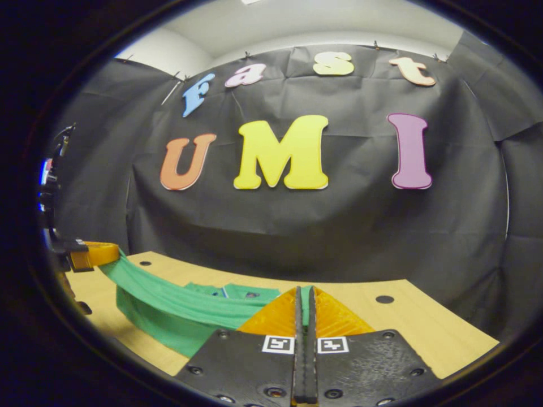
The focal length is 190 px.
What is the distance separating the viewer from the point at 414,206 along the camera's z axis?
450mm

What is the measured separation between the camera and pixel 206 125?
2.555ft

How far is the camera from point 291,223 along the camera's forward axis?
0.593 meters

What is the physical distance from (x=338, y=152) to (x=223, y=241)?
553 mm

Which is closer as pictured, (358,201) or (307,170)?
(358,201)

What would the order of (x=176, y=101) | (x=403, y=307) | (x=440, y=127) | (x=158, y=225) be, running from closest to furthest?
(x=403, y=307)
(x=440, y=127)
(x=158, y=225)
(x=176, y=101)

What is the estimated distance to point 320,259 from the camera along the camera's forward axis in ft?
1.877

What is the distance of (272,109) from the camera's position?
0.666 metres

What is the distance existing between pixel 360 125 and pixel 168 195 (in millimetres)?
875

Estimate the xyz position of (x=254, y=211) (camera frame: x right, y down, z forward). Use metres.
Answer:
(-0.062, 0.030, 0.639)

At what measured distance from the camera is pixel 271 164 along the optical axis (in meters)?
0.636

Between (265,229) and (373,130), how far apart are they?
0.550 metres

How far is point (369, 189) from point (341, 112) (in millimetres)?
355

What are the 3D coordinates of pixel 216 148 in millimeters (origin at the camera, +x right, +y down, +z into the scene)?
(-245, -266, 730)

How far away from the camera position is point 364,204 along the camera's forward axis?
51.2 centimetres

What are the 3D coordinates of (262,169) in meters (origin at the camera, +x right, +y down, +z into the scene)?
(-0.034, -0.139, 0.646)

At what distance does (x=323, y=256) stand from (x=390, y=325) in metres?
0.349

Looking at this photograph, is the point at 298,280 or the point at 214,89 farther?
the point at 214,89

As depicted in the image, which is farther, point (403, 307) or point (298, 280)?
point (298, 280)

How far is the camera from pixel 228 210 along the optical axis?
66.7 centimetres

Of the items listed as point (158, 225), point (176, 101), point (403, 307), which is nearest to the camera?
point (403, 307)

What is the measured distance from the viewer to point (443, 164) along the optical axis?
1.313ft

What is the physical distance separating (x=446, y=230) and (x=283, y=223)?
1.909ft
